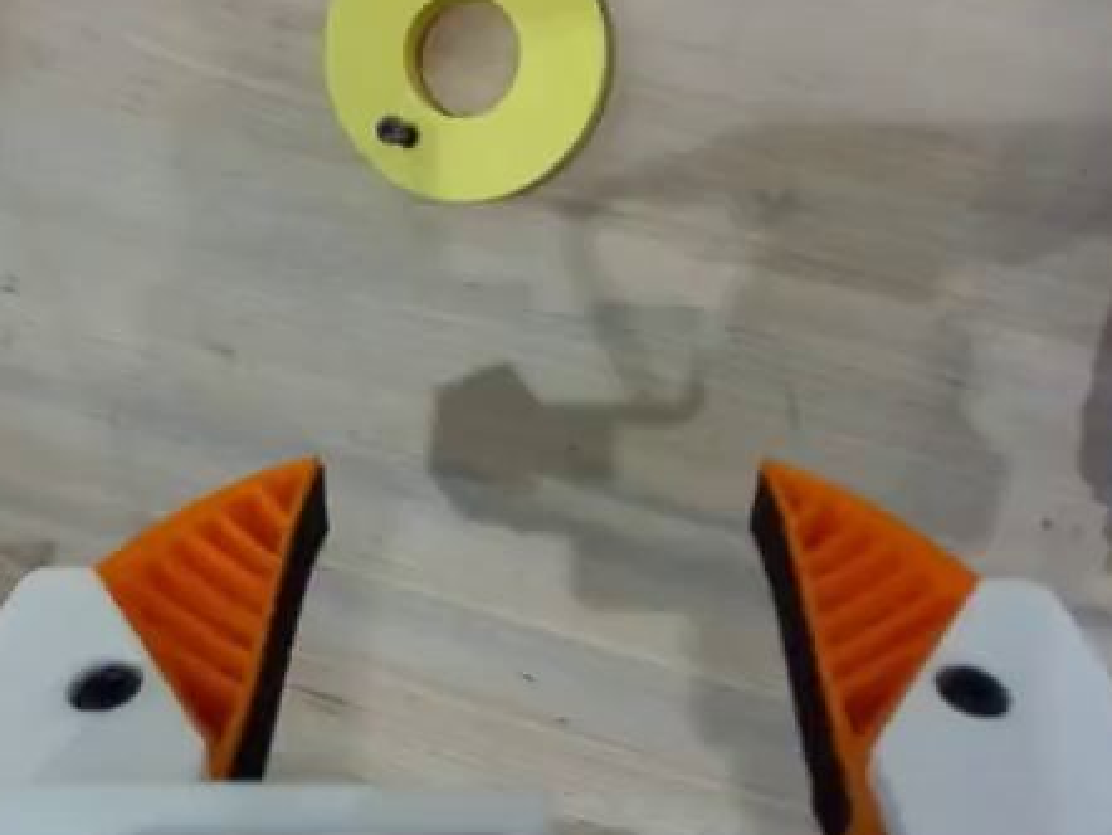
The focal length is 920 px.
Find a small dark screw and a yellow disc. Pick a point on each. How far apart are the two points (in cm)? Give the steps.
Small dark screw: at (393, 129), depth: about 29.4 cm
Yellow disc: at (461, 159), depth: about 29.5 cm
Difference in the image plane: about 2.4 cm
Depth difference = 29.5 - 29.4 = 0.1 cm
Straight-line distance = sqrt(difference in the image plane^2 + depth difference^2) = sqrt(2.4^2 + 0.1^2) = 2.4 cm
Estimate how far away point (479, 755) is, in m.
0.36
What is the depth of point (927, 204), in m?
0.29
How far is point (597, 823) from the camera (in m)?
0.36
